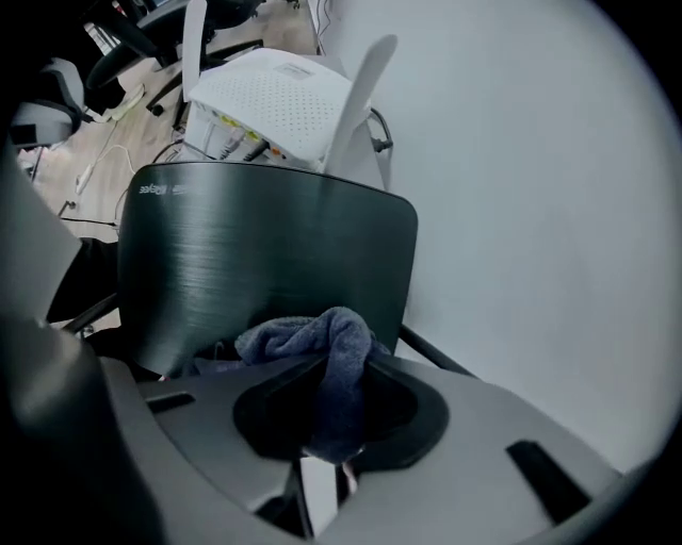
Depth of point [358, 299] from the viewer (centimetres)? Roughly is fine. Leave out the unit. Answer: 12
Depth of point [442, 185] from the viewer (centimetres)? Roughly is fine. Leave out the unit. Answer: 13
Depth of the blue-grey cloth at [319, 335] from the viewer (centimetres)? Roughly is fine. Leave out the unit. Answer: 10
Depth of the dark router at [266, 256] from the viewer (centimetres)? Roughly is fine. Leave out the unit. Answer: 10
